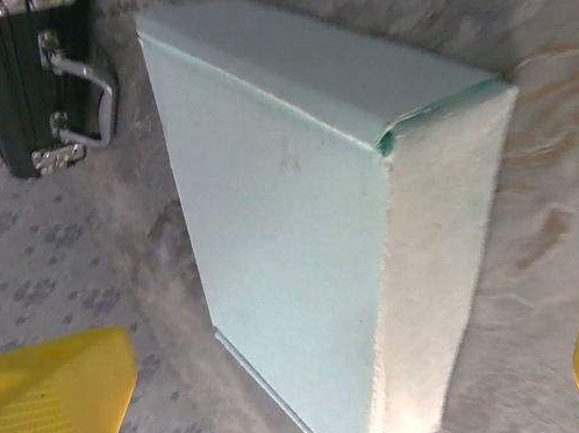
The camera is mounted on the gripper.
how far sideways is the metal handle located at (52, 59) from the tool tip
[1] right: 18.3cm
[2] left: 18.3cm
2

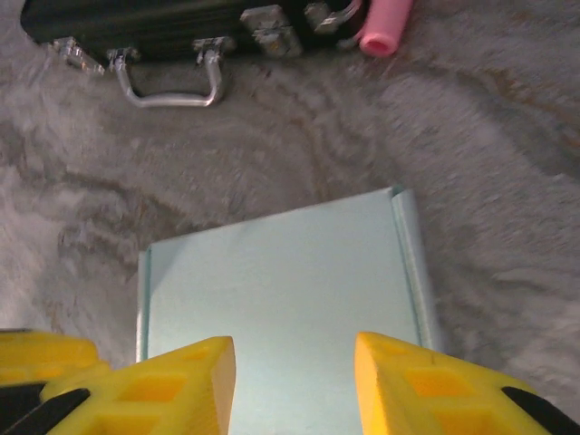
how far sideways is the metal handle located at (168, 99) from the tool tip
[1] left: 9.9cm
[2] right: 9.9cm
1

